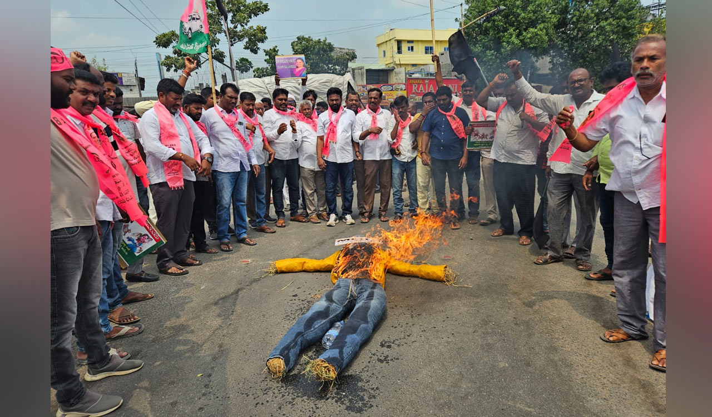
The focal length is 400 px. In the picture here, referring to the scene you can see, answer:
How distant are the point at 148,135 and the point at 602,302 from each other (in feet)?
19.1

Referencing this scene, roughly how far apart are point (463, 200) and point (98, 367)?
6.53 meters

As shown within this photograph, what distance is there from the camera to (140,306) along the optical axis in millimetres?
4590

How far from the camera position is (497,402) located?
9.05 feet

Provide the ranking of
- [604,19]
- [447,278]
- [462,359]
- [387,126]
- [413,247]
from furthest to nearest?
[604,19]
[387,126]
[413,247]
[447,278]
[462,359]

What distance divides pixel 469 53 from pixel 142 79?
6.69m

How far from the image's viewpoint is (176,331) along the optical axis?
3982mm

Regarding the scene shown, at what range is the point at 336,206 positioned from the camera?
28.7 feet

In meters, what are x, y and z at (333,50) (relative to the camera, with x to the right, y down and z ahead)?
(-2.14, -14.97, 38.09)

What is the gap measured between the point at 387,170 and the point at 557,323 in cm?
504

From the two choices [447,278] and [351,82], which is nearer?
[447,278]

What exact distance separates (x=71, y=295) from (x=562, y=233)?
18.1 ft

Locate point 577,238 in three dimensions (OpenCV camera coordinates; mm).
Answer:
(3002, 411, 5434)

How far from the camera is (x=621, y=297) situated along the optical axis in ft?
12.0

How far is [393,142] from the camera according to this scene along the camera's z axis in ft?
26.7

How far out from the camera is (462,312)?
4.12 metres

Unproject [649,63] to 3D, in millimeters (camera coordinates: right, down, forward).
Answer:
(2286, -1131, 3119)

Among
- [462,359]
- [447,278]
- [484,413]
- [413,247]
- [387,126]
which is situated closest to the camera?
[484,413]

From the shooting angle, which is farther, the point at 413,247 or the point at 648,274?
the point at 413,247

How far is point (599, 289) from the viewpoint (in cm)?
466

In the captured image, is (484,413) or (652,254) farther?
(652,254)

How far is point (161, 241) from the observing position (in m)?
4.96

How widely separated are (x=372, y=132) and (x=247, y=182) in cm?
258
